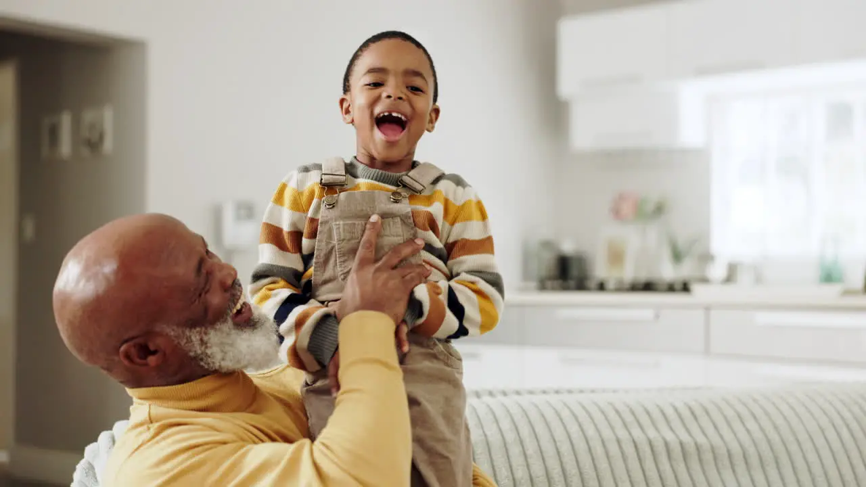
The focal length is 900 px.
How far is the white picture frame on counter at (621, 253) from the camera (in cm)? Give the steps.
Endpoints: (614, 224), (613, 282)
Physical size ≈ 31.1 cm
Size in pixels = sqrt((614 - 613)^2 + (282 - 224)^2) = 58 px
Depth = focal length * physical size / size in pixels = 900 * 31.1 / 58 = 482.6 cm
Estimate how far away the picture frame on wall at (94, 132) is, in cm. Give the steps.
Endpoints: (98, 105), (98, 155)
Physical size ≈ 21.3 cm
Size in pixels = 155 - 105 = 50 px
Depth = focal length * physical size / size in pixels = 900 * 21.3 / 50 = 383.4 cm
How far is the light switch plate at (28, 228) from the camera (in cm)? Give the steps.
Endpoints: (28, 212), (28, 243)
Physical size ≈ 15.5 cm
Size in pixels = 243 - 212 = 31 px
Depth = focal length * physical size / size in pixels = 900 * 15.5 / 31 = 450.0 cm
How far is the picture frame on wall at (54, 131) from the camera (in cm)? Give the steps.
Endpoints: (62, 110), (61, 159)
Physical size ≈ 23.1 cm
Size in pixels = sqrt((62 - 61)^2 + (159 - 110)^2) = 49 px
Depth = focal length * physical size / size in pixels = 900 * 23.1 / 49 = 424.3 cm
